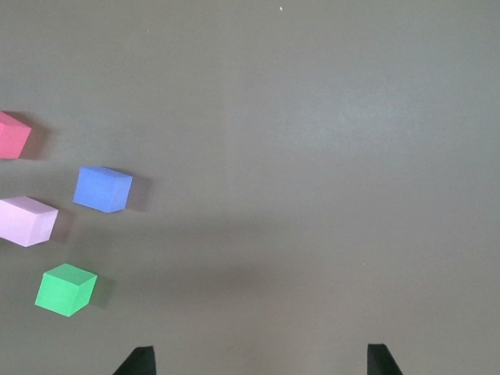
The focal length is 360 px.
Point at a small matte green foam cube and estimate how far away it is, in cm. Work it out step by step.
Location: (67, 284)
Edges: (57, 312), (74, 266)
Size in pixels = √((74 − 57)² + (312 − 266)²) = 49 px
Actual size ≈ 8.0 cm
Distance = focal length × actual size / size in pixels = 360 × 8.0 / 49 = 58.8 cm
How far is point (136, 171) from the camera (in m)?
0.624
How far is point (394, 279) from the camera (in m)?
0.651
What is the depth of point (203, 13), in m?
0.581
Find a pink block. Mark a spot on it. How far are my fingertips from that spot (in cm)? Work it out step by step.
Where the fingertips would meet: pixel (261, 351), depth ≈ 16.4 cm
Pink block: pixel (24, 221), depth ≈ 57.7 cm
Ahead = object depth − fingertip depth = 57.7 − 16.4 = 41.3 cm
Right of the fingertips ≈ -41.2 cm
Down from the fingertips ≈ -5.8 cm
Straight-line distance = √(ahead² + right² + down²) = √(41.3² + (-41.2)² + (-5.8)²) = 58.6 cm
